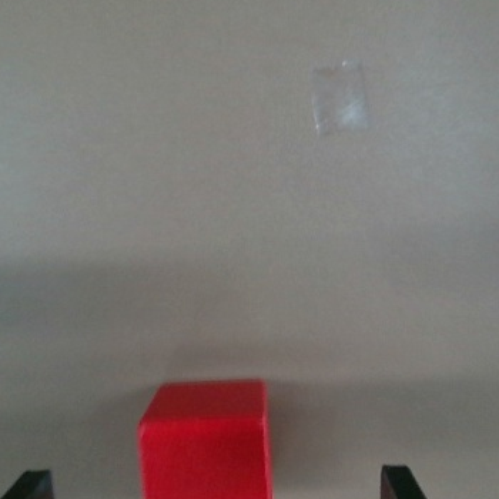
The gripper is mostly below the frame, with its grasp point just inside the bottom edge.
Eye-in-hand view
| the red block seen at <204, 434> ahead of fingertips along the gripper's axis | 4 cm. |
